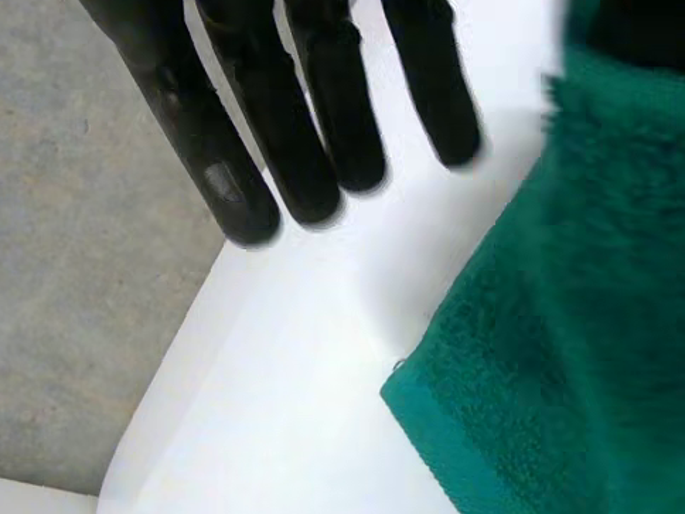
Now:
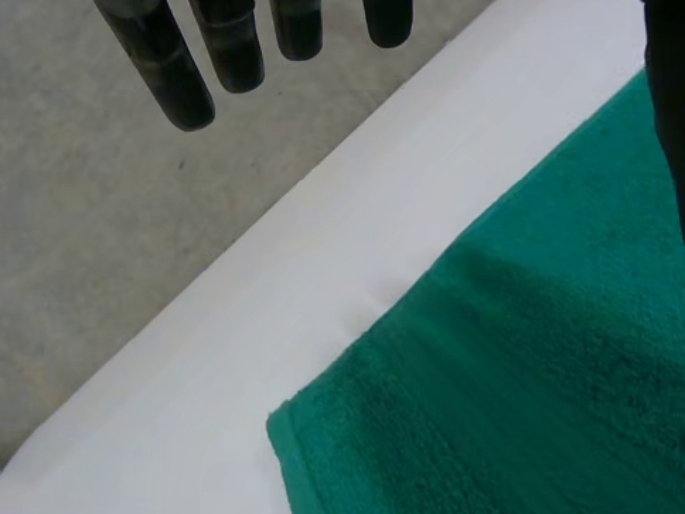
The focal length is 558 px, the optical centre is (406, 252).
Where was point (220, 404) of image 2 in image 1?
[297, 380]
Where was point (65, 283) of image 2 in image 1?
[87, 290]
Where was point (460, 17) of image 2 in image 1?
out of view
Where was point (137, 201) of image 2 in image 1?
[130, 176]
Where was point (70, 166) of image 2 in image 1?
[39, 158]
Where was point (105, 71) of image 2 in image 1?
[34, 32]
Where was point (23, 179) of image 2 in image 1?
out of view
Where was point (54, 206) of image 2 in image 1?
[40, 208]
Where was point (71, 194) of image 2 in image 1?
[54, 190]
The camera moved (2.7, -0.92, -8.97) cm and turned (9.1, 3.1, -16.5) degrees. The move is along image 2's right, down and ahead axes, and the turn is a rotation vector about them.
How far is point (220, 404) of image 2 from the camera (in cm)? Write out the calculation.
In image 1: (297, 380)
Lens distortion: small
With the camera's turn undone = (297, 380) rotated by (-9.1, -3.1, 16.5) degrees = (213, 435)
Parallax in y = 435 − 404 = 31 px
Pixels from centre = 435 − 252 = 183 px
Depth = (focal length × move down − pixels from centre × move ahead) / parallax = (558 × (-0.92) − 183 × (-8.97)) / 31 = (-513.36 − (-1641.51)) / 31 = 1128.15 / 31 = 36.4 cm
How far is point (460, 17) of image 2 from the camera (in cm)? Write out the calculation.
In image 1: out of view, so can't triangulate
Estimated depth ≈ 70.0 cm
